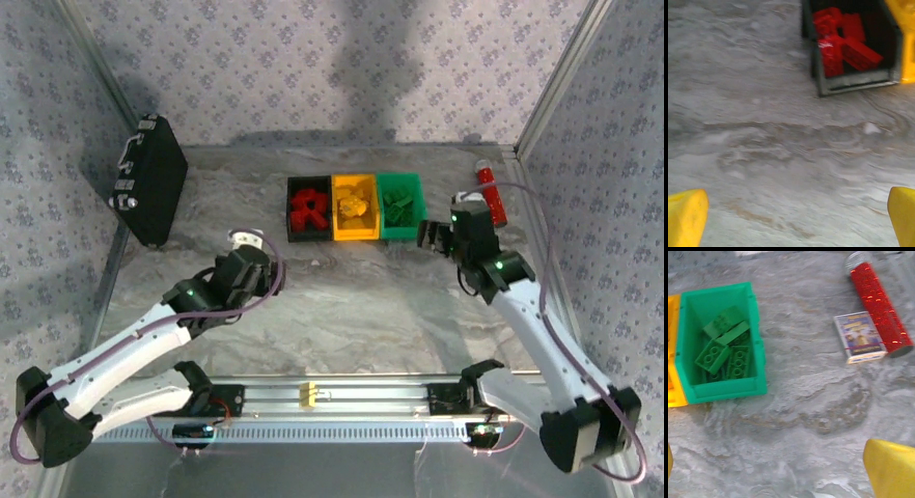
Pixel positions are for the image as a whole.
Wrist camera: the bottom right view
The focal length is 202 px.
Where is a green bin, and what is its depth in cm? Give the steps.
Location: (726, 390)
Endpoints: (676, 350), (760, 337)
Apparent size = sqrt((760 - 676)**2 + (350 - 337)**2) = 85 px
Actual size ~ 12.1 cm
Distance from the camera = focal length * actual size / apparent size = 202 * 12.1 / 85 = 28.8 cm
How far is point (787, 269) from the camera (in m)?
0.45
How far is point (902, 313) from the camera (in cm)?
36.7
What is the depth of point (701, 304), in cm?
34.2
